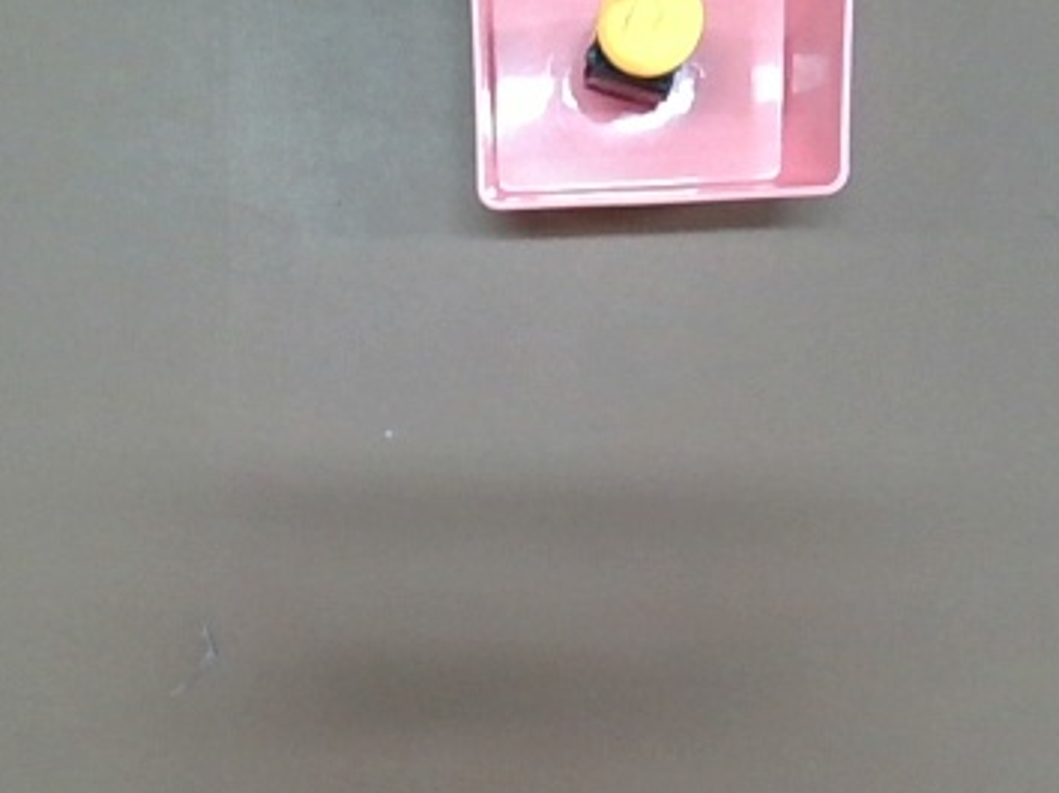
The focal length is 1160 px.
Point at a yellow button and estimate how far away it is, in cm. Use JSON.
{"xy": [650, 22], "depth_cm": 42.5}
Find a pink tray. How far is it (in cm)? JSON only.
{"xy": [749, 127], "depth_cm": 50.8}
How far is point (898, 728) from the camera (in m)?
0.579
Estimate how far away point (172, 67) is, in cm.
50.8
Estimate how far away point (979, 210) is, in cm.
51.6
